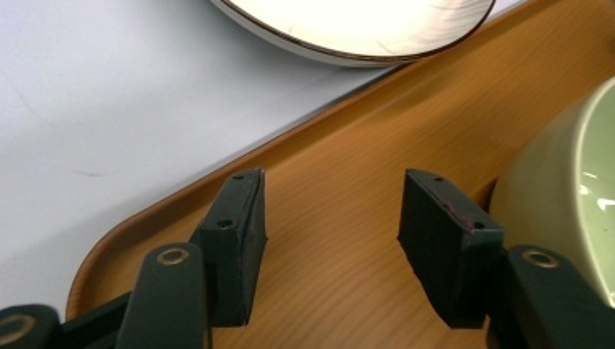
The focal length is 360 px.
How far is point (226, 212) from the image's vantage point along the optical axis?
0.266 ft

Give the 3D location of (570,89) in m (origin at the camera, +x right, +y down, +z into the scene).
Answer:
(0.218, -0.071, 0.299)

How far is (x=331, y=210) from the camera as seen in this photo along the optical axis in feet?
0.677

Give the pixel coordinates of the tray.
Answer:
(344,148)

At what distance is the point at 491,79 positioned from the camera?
0.918 ft

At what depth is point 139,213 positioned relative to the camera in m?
0.156

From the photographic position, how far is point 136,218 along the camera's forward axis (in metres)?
0.155

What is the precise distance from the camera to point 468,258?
7.6 cm

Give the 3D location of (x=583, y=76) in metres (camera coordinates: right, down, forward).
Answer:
(0.236, -0.084, 0.309)

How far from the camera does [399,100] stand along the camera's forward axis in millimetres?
251

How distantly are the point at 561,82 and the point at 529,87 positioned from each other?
3.7cm

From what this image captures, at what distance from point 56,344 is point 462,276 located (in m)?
0.077

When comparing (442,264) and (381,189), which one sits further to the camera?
(381,189)

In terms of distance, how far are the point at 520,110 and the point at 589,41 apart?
0.398 feet

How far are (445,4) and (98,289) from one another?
277 millimetres

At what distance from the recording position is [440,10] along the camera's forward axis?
0.839 feet

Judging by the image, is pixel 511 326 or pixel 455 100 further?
pixel 455 100

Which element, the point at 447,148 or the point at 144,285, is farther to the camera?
the point at 447,148

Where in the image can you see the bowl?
(583,181)
